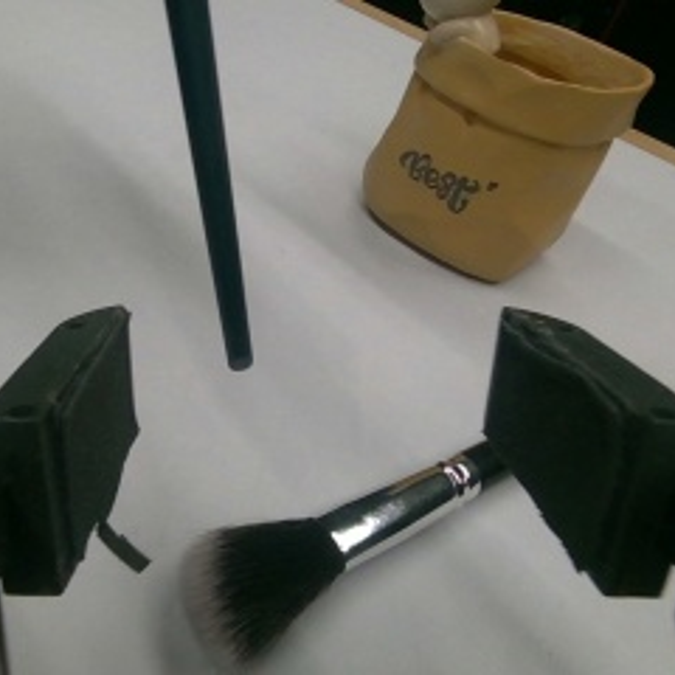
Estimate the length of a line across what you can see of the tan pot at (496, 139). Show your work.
Real size ≈ 7.3 cm
Edge pixels: (399, 105), (590, 181)
Size in pixels = √((590 − 399)² + (181 − 105)²) = 206 px
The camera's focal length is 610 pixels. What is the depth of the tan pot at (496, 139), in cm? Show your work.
Depth = focal length × real size ÷ size in pixels = 610 × 7.3 ÷ 206 = 21.6 cm
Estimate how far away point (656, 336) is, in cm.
23.1
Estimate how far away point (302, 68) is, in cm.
37.6
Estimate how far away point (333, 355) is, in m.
0.20
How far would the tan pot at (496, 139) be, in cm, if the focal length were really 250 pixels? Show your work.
Depth = focal length × real size ÷ size in pixels = 250 × 7.3 ÷ 206 = 8.9 cm
